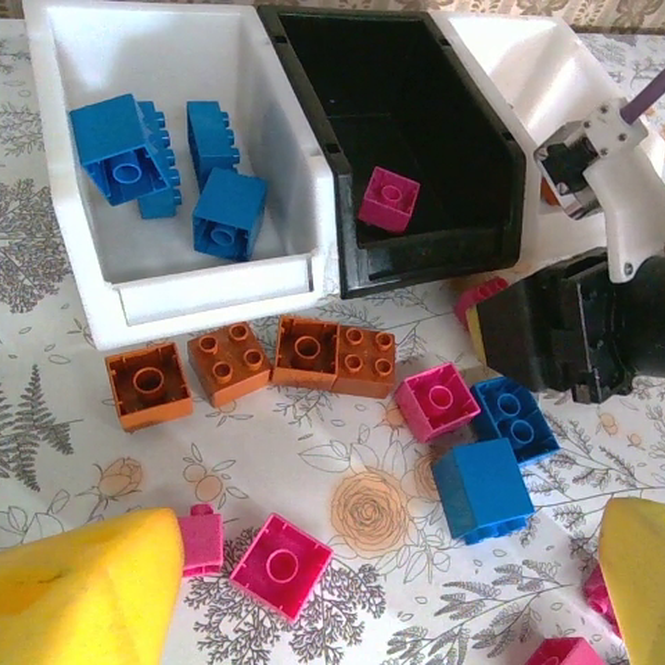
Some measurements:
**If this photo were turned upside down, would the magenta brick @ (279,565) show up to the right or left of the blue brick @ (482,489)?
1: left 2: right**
2: right

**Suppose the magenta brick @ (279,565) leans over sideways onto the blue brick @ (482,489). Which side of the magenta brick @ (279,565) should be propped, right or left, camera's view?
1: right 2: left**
1: right

